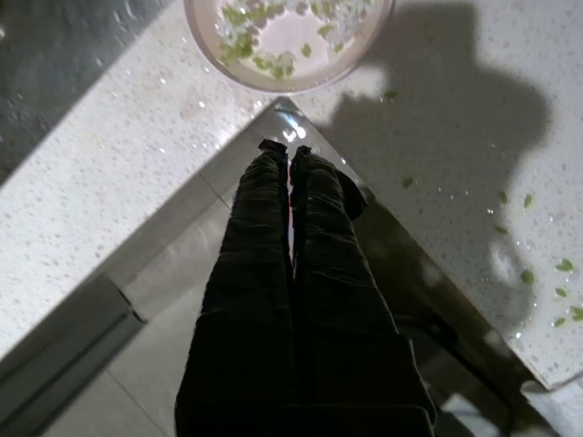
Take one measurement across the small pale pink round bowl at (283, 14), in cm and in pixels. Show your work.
Real span: about 11.8 cm
Opposite edges: (186, 14), (389, 14)
Apparent span = 389 - 186 = 203 px
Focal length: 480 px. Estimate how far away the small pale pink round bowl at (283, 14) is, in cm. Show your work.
Distance = focal length * real span / apparent span = 480 * 11.8 / 203 = 27.9 cm
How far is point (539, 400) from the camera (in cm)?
31.3
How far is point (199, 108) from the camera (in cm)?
32.9
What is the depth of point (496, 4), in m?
0.281
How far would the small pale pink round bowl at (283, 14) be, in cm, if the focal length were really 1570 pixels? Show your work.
Distance = focal length * real span / apparent span = 1570 * 11.8 / 203 = 91.3 cm
